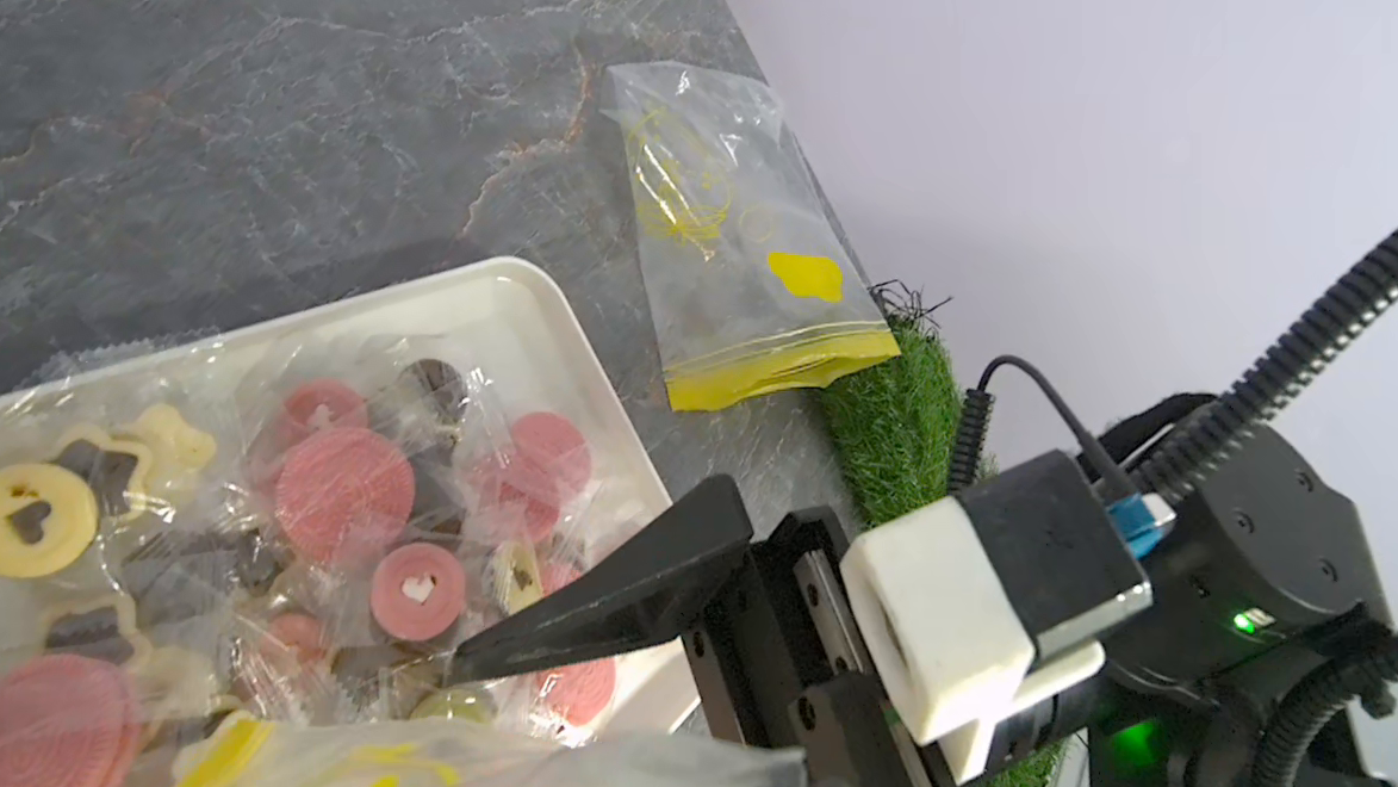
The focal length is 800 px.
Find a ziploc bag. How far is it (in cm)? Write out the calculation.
Position in the image: (766, 316)
Edge pixels: (718, 72), (786, 388)
Span in the image = sqrt((786 - 718)^2 + (388 - 72)^2) = 323 px
Physical span ≈ 20.1 cm
Depth = focal length * physical span / span in the image = 800 * 20.1 / 323 = 49.8 cm
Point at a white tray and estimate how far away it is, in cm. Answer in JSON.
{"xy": [513, 321], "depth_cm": 40.1}
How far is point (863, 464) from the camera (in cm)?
56.2
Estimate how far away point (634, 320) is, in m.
0.479
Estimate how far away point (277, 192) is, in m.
0.344
